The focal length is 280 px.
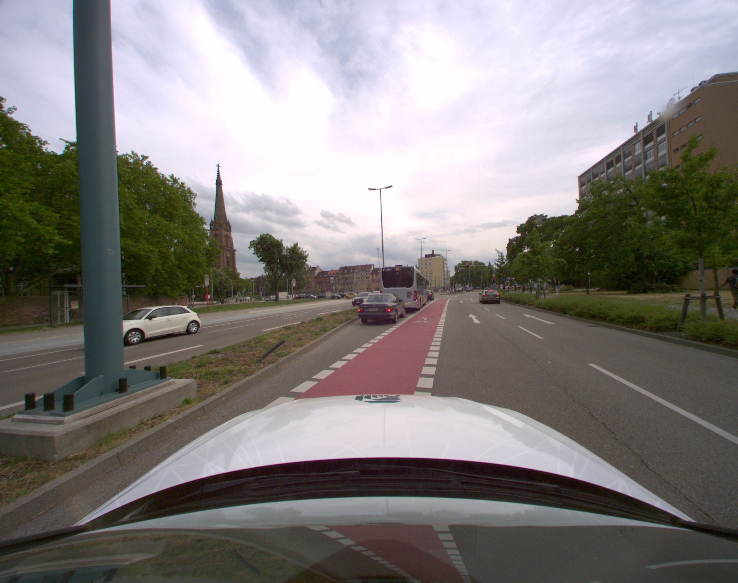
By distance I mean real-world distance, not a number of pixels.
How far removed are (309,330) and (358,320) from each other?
433cm

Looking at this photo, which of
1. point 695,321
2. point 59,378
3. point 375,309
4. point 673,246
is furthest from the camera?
point 375,309

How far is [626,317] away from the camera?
383 inches

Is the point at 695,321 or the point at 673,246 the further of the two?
the point at 673,246

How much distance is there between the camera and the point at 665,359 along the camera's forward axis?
224 inches

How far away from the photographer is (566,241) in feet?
102

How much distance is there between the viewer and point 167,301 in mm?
43577

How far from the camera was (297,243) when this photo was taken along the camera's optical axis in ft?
148

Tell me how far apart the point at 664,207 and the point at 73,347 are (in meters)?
21.3

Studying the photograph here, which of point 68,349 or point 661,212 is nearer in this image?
point 661,212

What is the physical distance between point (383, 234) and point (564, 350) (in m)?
23.9

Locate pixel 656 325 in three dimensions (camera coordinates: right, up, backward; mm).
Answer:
(8760, -1100, -8557)

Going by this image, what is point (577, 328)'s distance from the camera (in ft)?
33.5

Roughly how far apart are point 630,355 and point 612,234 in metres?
33.3

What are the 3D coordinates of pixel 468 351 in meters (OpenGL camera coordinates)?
(2.32, -1.51, -6.80)

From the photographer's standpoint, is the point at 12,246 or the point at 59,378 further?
the point at 12,246

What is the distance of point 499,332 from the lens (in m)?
9.78

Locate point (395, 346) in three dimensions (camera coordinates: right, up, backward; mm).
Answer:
(573, -1532, -7530)

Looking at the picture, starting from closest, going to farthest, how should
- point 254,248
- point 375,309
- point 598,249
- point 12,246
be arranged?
point 375,309 < point 12,246 < point 598,249 < point 254,248

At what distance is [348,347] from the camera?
761 cm

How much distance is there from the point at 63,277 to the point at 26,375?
5006 centimetres

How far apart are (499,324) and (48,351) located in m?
18.2

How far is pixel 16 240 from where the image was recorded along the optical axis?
1710cm
